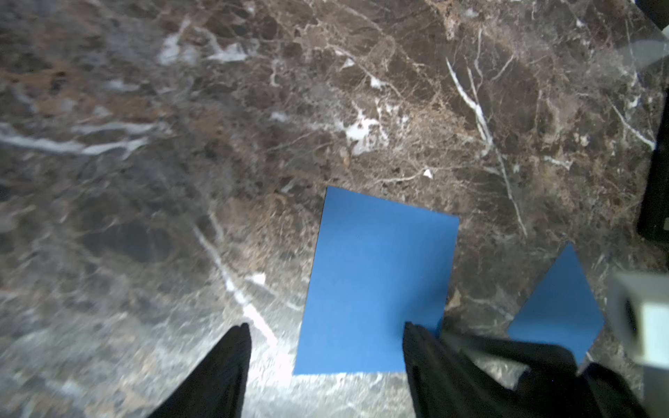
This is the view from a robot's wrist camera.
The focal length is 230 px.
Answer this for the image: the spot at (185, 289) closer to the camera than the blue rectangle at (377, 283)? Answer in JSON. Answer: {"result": true}
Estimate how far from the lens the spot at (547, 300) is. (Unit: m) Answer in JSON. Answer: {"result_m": 0.236}
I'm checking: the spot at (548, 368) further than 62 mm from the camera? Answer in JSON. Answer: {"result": true}
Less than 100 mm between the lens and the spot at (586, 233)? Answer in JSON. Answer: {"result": false}
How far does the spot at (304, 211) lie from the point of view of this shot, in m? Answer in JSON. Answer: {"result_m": 0.150}
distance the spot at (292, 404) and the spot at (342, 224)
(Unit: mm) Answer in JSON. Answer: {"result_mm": 113}
